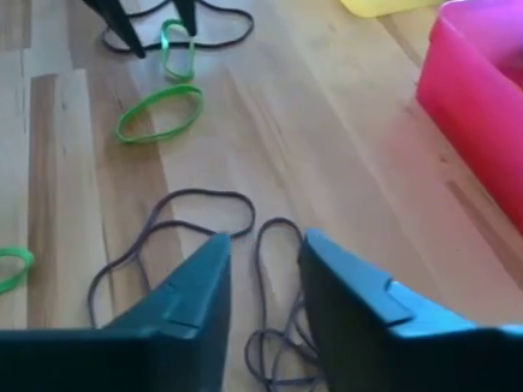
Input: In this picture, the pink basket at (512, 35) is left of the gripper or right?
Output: right
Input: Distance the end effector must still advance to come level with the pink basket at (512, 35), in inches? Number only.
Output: 8.7
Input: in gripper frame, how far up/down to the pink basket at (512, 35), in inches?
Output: 2.2 up
